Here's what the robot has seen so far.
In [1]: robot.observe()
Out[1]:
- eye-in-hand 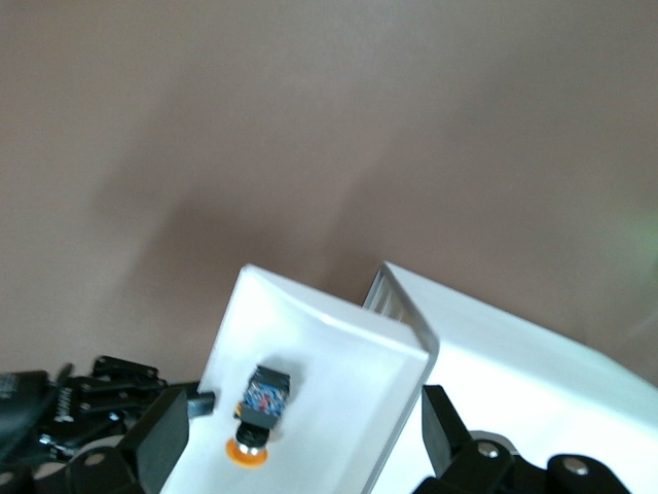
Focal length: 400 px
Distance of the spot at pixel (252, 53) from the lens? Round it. 50 centimeters.
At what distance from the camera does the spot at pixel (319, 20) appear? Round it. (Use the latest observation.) 49 centimeters.
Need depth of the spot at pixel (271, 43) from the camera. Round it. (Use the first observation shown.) 49 centimeters.
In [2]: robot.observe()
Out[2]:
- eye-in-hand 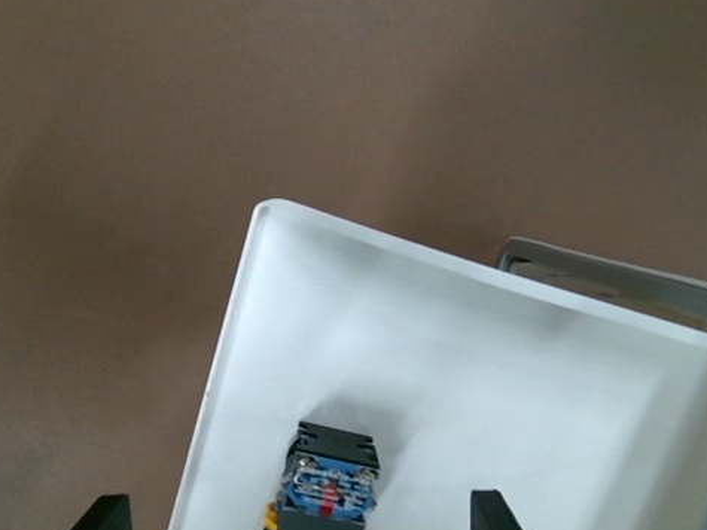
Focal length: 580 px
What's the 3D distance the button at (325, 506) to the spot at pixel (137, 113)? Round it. 32 centimeters.
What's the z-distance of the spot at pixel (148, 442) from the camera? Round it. 46 centimeters.
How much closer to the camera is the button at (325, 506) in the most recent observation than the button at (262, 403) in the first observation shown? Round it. 12 centimeters.
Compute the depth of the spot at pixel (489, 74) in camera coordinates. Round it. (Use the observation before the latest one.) 51 centimeters.
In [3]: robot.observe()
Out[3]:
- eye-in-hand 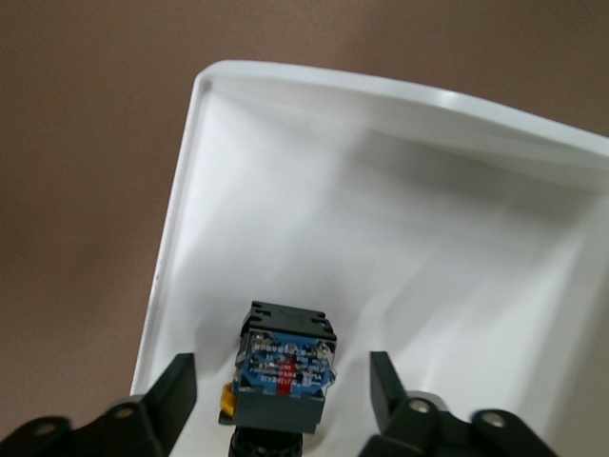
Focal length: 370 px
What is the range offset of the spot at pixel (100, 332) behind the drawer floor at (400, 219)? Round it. 20 centimeters.
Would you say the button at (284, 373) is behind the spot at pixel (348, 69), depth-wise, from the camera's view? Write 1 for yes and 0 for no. 0
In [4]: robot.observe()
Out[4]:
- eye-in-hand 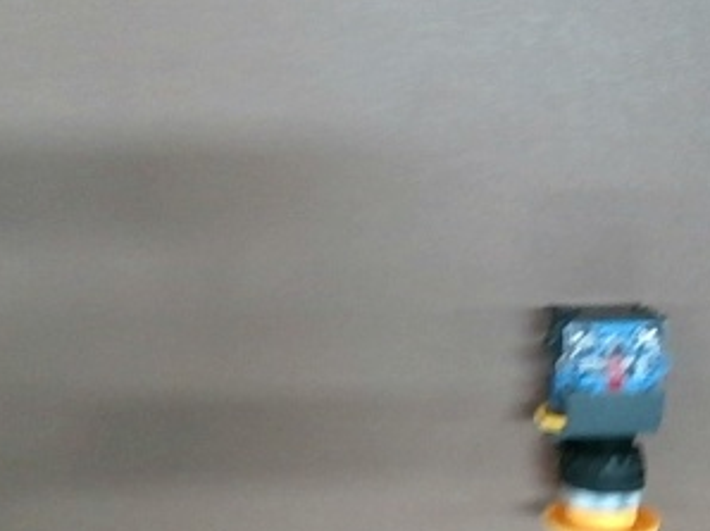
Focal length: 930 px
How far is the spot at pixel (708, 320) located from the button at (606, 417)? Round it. 6 centimeters.
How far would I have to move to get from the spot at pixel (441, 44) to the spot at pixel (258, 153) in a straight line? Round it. 7 centimeters.
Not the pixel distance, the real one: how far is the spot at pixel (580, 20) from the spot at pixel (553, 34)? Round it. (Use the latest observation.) 1 centimeter.
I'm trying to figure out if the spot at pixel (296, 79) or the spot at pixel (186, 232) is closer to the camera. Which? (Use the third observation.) The spot at pixel (296, 79).
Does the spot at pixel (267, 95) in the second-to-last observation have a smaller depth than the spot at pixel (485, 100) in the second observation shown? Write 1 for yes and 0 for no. 1
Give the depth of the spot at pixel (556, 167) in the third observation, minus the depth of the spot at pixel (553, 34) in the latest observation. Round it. -16 centimeters.
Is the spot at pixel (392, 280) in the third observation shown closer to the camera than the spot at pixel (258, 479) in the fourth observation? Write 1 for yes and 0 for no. 1
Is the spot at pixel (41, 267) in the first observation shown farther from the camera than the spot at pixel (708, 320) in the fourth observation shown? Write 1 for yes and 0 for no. 1
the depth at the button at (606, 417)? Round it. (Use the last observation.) 29 centimeters.
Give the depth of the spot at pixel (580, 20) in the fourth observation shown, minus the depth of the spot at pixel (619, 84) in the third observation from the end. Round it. -14 centimeters.
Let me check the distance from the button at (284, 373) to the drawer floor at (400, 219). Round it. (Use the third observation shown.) 8 centimeters.
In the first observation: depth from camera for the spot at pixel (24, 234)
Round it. 54 centimeters.
